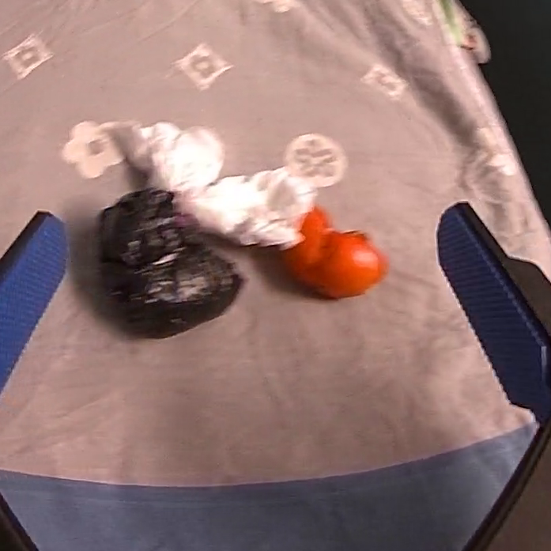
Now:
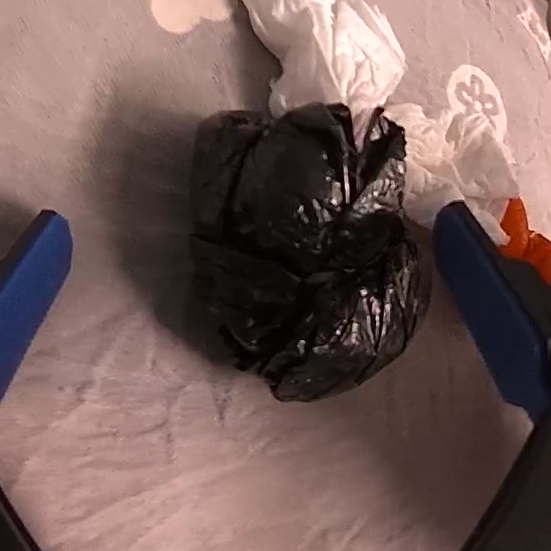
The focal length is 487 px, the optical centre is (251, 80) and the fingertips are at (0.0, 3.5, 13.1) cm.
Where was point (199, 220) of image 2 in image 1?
[101, 259]
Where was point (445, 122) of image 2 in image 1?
[255, 181]
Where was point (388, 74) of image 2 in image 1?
[206, 165]
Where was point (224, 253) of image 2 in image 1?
[109, 267]
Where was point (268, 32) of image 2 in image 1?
[138, 163]
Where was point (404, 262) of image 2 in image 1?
[205, 259]
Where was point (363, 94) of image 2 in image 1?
[188, 180]
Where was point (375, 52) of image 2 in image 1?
[198, 155]
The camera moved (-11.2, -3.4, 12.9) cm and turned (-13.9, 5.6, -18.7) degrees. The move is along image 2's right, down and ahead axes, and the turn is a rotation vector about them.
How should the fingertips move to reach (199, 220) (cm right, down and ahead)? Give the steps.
In image 1: (101, 259)
Lens distortion: too large to triangulate
Estimated depth ≈ 11.9 cm
Right of the camera = (x - centre x) · depth / focal length = (199 - 251) · 11.9 / 487 = -1.3 cm
Down from the camera = (y - centre y) · depth / focal length = (220 - 80) · 11.9 / 487 = 3.4 cm
From the fingertips = (right, down, depth) - fingertips = (-1.3, 3.4, 11.9) - (0.0, 3.5, 13.1) = (-1.3, -0.1, -1.2) cm
Is that point where the fingertips would close? yes
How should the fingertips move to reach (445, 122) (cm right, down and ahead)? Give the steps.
In image 1: (255, 181)
Lens distortion: large, but it mostly cancels out here
Corrected for the turn = (255, 181) rotated by (13.9, -5.6, 18.7) degrees = (195, 52)
Shift in x = 195 - 445 = -250 px
Pixels from centre = 195 - 251 = -56 px
Depth = (focal length · move right - pixels from centre · move ahead) / shift = (487 · (-11.2) - (-56) · 12.9) / (-250) = (-5454.4 - (-722.4)) / (-250) = -4732 / (-250) = 18.9 cm
Right of the camera ≈ 8.0 cm
Down from the camera ≈ 1.7 cm
From the fingertips = (right, down, depth) - fingertips = (8.0, 1.7, 18.9) - (0.0, 3.5, 13.1) = (8.0, -1.8, 5.8) cm
Is that point where the fingertips would close? no
